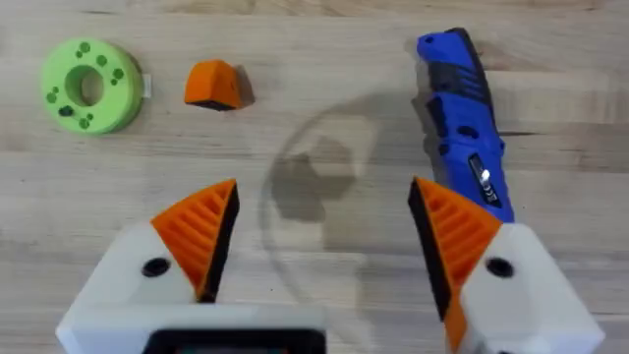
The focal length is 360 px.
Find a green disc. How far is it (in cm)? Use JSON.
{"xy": [84, 55], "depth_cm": 32.8}
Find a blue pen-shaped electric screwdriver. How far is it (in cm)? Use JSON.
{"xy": [459, 104], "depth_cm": 30.2}
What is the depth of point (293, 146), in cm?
34.8
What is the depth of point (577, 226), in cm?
34.3
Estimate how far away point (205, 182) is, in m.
0.36
